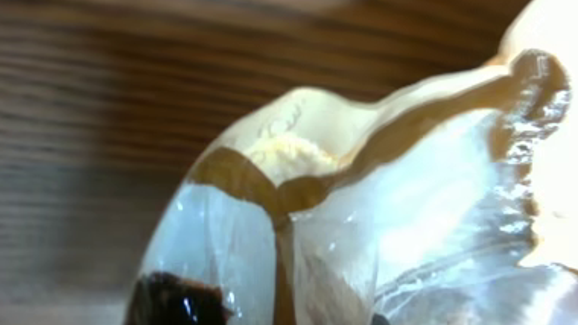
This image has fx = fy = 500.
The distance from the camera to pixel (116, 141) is 0.121 meters.
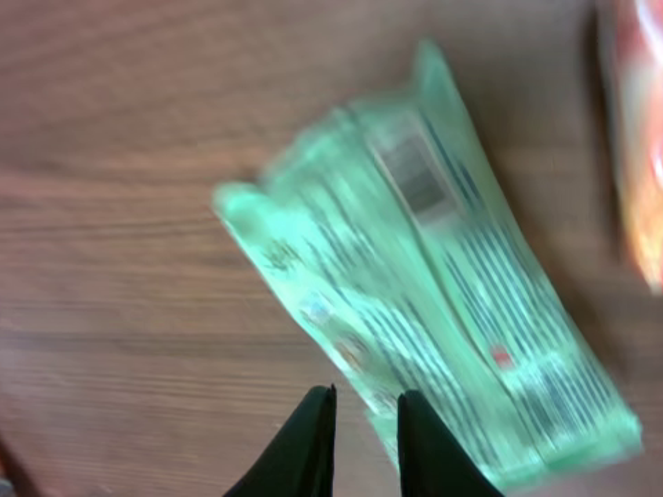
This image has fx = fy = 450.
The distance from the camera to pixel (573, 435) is 0.147 meters.
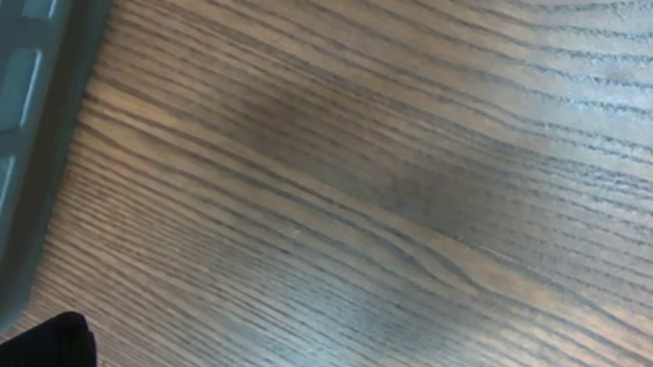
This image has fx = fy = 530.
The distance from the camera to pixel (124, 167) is 0.227 meters.
